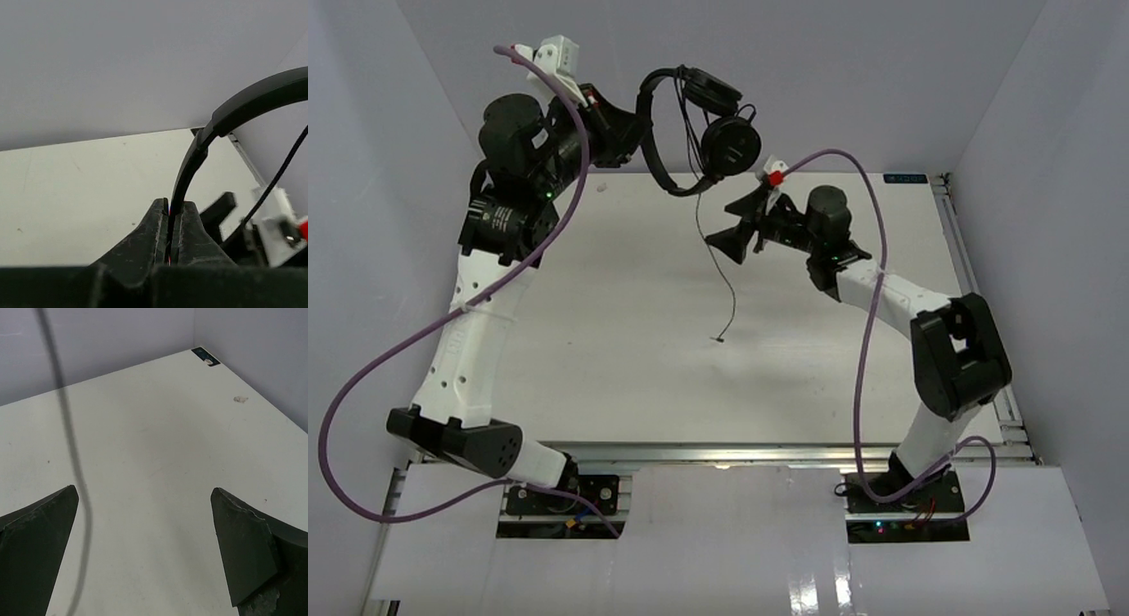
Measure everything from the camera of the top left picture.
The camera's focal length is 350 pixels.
the headband at (303,86)/the surface at (99,17) farther from lens: The surface at (99,17).
larger camera distance the surface at (283,152) or the surface at (89,45): The surface at (283,152).
farther object (the surface at (202,115) | the surface at (198,37)): The surface at (202,115).
distant one of the surface at (173,114), the surface at (128,229): The surface at (173,114).
